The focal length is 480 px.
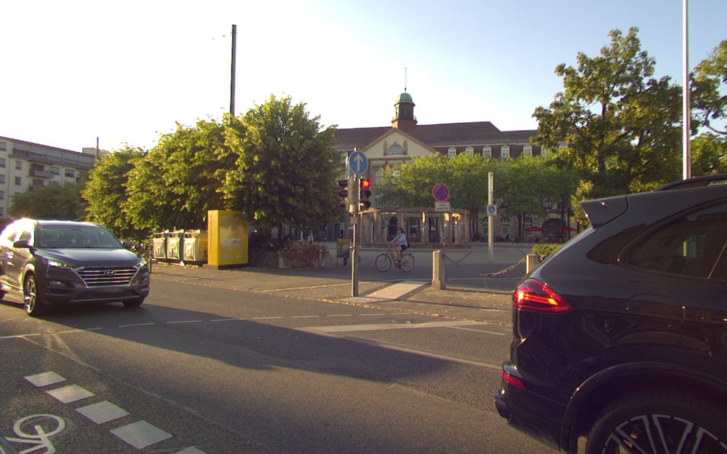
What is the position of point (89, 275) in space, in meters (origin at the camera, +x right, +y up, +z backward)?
(-4.99, -0.86, -8.83)

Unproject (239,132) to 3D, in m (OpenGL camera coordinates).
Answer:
(-5.71, 4.27, -22.03)

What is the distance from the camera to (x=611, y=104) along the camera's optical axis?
14.6 meters

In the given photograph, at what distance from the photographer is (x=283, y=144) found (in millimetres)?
18641

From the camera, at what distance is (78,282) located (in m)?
8.68

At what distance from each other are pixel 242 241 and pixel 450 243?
79.2 feet

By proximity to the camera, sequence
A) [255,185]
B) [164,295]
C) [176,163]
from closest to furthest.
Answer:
[164,295]
[255,185]
[176,163]

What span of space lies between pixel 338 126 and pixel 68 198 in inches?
1867

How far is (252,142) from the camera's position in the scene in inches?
747

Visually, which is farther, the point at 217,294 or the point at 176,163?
the point at 176,163

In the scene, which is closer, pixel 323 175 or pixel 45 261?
pixel 45 261

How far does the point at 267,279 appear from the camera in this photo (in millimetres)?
17351

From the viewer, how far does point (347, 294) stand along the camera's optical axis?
1308cm

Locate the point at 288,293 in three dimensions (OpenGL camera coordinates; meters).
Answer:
(-2.08, -1.81, -13.38)

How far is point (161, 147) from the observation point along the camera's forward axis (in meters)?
24.9

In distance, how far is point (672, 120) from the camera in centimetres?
1461

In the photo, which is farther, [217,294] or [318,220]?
[318,220]

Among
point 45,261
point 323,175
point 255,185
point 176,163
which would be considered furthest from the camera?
point 176,163

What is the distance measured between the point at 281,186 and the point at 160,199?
10.1 metres

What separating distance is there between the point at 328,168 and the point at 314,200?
172 cm

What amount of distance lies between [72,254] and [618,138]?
15.4 m

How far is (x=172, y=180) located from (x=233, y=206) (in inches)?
185

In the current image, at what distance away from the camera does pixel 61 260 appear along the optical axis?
27.9 ft
